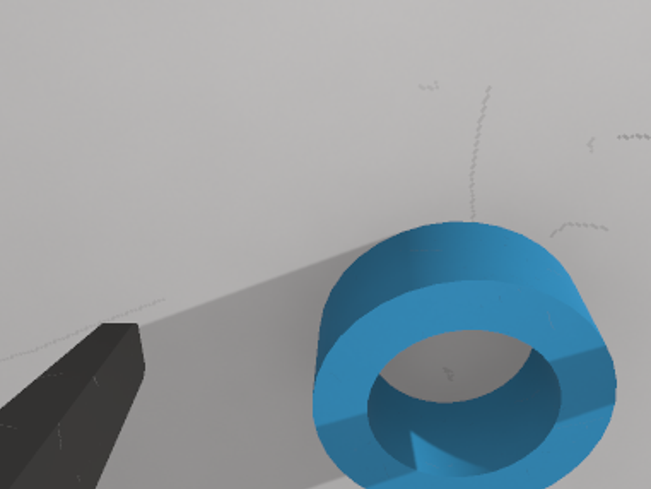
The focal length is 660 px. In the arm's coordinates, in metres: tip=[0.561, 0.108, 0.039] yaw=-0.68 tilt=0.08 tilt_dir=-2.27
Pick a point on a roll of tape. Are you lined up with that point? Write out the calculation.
Roll of tape: at (479, 431)
Going straight down, the gripper lands at: (415, 279)
Offset right in the image ≈ 0.012 m
Offset up in the image ≈ -0.029 m
Image right, in the arm's axes = (cos(yaw), sin(yaw)) = (cos(-0.68), sin(-0.68)) = (0.778, -0.629)
Image up, in the arm's axes = (-sin(yaw), cos(yaw)) = (0.629, 0.778)
Move = offset right · image right + offset up · image up = 0.012 · (0.778, -0.629) + (-0.029) · (0.629, 0.778) = (-0.009, -0.030) m
Target = tip + move = (0.561, 0.108) + (-0.009, -0.030) = (0.552, 0.078) m
Distance to move = √((-0.009)² + (-0.030)²) = 0.031 m
Lined up (within 0.02 m)? 0.031 ≥ 0.02, so no
